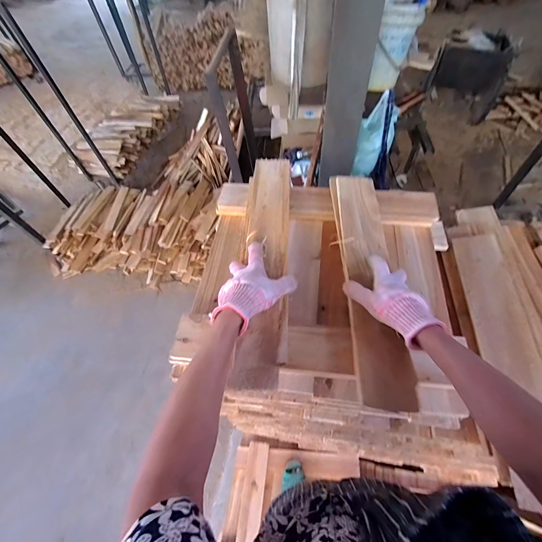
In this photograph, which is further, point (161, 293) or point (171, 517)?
point (161, 293)

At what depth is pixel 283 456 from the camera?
45.85 inches

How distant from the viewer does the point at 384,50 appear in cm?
96.7

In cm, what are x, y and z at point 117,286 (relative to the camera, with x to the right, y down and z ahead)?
(-125.1, 12.7, 233.5)

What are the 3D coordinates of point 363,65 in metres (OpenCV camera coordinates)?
(0.261, -0.582, 0.811)

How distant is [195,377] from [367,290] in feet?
0.962

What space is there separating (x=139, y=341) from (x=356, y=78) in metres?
2.194

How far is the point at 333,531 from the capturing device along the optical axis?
0.271 metres

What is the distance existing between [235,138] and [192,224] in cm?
92.0

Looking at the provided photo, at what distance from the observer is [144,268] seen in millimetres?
2156

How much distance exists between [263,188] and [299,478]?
1.092 meters

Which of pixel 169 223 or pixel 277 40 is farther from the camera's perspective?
pixel 169 223

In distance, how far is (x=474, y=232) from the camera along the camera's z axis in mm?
674

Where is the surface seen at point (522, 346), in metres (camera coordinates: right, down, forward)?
(0.445, 0.133, 0.506)

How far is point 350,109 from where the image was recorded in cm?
90.9

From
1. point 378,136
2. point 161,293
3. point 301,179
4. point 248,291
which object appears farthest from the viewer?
point 161,293

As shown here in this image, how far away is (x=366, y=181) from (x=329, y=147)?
0.423 m

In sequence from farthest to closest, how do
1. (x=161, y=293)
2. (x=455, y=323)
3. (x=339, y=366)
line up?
(x=161, y=293) > (x=455, y=323) > (x=339, y=366)

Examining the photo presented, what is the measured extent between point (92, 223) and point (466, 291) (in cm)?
228.3

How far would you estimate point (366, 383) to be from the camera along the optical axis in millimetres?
425

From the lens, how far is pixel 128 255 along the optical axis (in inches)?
81.66

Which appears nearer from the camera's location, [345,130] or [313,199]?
[313,199]

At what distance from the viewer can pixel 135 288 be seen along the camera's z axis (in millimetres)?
2338
